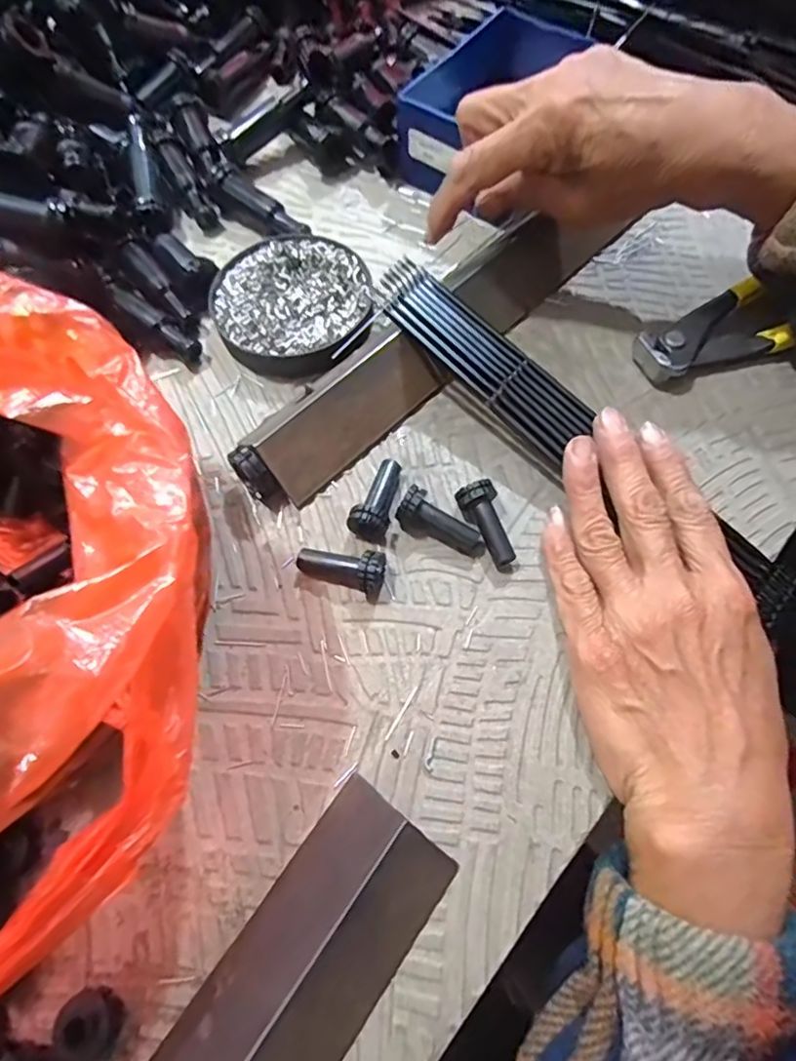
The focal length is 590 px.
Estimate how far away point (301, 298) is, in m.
0.305
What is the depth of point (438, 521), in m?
0.252
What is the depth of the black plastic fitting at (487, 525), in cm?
25.9
